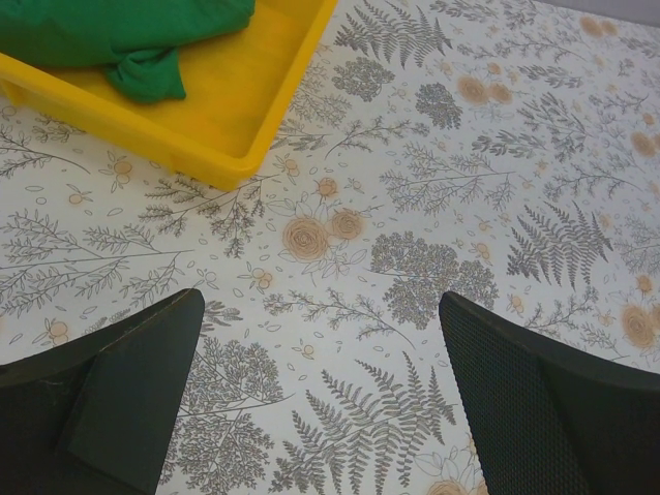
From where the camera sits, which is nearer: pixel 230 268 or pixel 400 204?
pixel 230 268

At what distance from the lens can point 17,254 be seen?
10.77 inches

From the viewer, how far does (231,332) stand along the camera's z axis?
300 mm

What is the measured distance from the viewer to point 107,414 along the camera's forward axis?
8.5cm

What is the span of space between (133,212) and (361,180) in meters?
0.199

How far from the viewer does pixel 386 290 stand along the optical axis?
35.1cm

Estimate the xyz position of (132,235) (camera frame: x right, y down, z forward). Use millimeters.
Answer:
(-149, -9, 302)

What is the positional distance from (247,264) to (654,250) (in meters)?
0.471

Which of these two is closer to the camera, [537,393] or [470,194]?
[537,393]

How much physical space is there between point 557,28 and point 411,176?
0.381m

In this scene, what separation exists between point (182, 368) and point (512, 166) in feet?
1.401

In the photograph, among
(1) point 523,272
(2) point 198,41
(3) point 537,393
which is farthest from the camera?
(1) point 523,272

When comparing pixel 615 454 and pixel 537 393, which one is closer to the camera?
pixel 615 454

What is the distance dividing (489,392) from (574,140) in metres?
0.503

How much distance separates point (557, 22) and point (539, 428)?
67.6 centimetres

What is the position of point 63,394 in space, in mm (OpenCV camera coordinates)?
(-48, 26, 71)

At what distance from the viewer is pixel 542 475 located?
0.081m

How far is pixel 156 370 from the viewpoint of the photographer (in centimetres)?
11.0

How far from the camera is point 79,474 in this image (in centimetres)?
7.7

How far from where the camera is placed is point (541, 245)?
42.5 centimetres

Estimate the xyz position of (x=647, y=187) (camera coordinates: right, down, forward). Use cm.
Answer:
(39.9, -7.5, 51.3)

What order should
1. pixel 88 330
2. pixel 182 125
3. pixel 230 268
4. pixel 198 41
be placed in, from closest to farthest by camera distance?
pixel 88 330
pixel 230 268
pixel 182 125
pixel 198 41

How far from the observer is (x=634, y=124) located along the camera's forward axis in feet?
1.811
